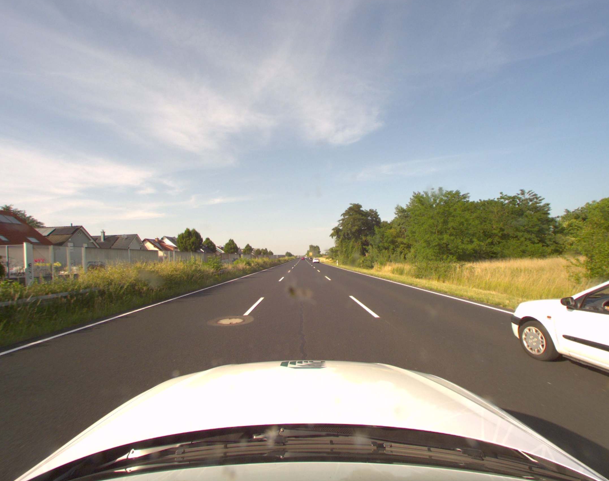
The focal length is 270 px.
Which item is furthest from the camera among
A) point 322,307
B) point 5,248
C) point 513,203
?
point 513,203

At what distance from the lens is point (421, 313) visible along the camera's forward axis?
7.48m

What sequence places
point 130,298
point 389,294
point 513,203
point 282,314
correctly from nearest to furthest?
point 282,314, point 130,298, point 389,294, point 513,203

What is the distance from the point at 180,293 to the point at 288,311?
672 cm

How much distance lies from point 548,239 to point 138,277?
197 ft

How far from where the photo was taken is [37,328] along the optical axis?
5.71 m

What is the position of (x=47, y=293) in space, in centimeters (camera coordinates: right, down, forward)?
(-673, 137, 698)

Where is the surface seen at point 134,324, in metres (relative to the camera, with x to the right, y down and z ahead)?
(-4.08, 2.00, 6.40)

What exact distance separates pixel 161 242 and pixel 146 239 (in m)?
6.50

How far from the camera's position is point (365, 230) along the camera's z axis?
5815 centimetres

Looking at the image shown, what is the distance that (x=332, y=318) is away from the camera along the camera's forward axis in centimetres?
691

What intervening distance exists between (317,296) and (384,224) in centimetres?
4600

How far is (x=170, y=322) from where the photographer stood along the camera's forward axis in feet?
21.6

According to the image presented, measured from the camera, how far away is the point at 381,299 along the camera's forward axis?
993 cm

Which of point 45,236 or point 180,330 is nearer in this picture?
point 180,330

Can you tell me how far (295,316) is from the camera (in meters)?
7.01

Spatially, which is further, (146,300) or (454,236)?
(454,236)

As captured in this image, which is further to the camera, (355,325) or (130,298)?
(130,298)

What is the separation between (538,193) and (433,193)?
30.3 m

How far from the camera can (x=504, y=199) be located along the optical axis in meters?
49.8

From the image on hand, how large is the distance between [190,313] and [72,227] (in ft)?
162

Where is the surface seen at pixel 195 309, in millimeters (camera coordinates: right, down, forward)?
(-3410, 2125, 8385)

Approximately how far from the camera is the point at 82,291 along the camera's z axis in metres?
7.94
